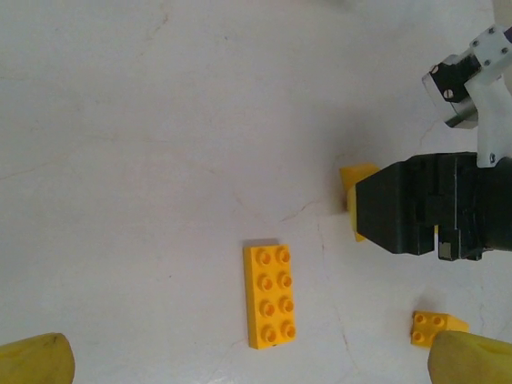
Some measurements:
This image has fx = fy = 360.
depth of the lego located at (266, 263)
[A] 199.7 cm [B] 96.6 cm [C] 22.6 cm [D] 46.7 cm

C

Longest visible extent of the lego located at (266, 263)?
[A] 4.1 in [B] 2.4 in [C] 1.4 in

B

